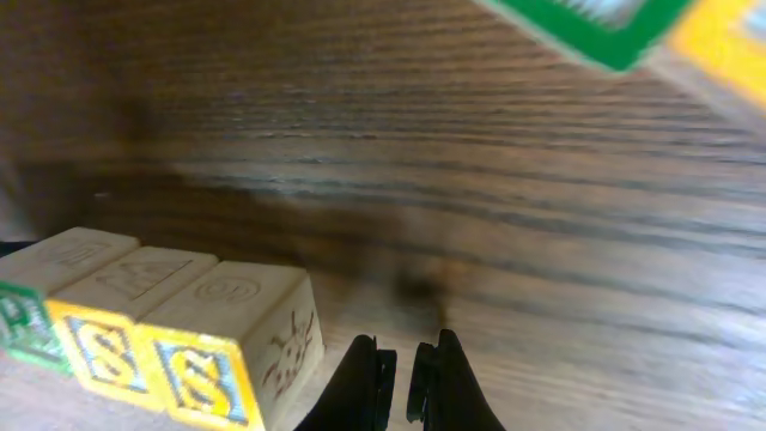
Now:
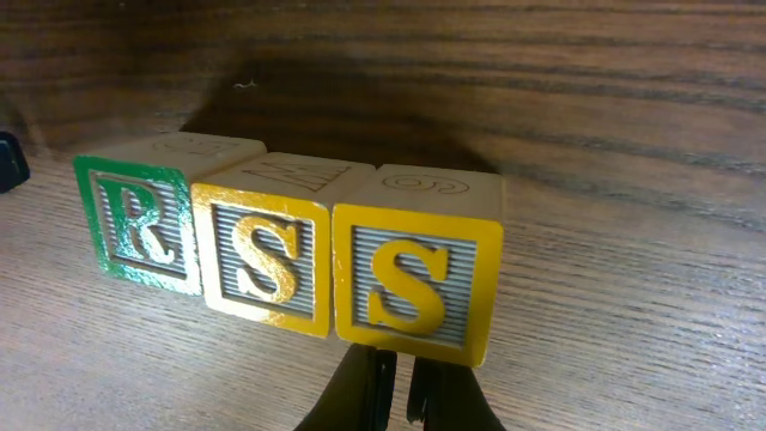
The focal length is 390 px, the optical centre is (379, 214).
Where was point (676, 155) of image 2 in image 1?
[411, 244]
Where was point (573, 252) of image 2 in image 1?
[364, 320]
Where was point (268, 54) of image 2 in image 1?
[113, 170]
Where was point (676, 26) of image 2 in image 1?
[378, 147]
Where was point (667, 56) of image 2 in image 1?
[379, 169]
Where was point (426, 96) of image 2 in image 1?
[225, 201]
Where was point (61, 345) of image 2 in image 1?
[34, 391]
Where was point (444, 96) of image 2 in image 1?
[237, 201]
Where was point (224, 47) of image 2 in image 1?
[83, 165]
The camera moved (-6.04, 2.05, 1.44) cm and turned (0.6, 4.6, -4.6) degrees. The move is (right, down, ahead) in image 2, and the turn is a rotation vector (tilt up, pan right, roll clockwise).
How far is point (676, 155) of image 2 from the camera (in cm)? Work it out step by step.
In image 1: (411, 244)
Lens distortion: small
Corrected for the turn = (411, 244) rotated by (-0.6, -4.6, 4.6) degrees = (377, 249)
Parallax in x = 377 − 676 = -299 px
Pixels from centre = 377 − 379 = -2 px
Depth = (focal length × move right − pixels from centre × move ahead) / parallax = (390 × (-6.04) − (-2) × 1.44) / (-299) = (-2355.6 − (-2.88)) / (-299) = -2352.72 / (-299) = 7.9 cm
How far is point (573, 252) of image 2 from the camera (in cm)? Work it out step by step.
In image 1: (364, 320)
Lens distortion: small
Corrected for the turn = (364, 320) rotated by (-0.6, -4.6, 4.6) degrees = (324, 322)
Parallax in x = 324 − 573 = -249 px
Pixels from centre = 324 − 379 = -55 px
Depth = (focal length × move right − pixels from centre × move ahead) / parallax = (390 × (-6.04) − (-55) × 1.44) / (-249) = (-2355.6 − (-79.2)) / (-249) = -2276.4 / (-249) = 9.1 cm
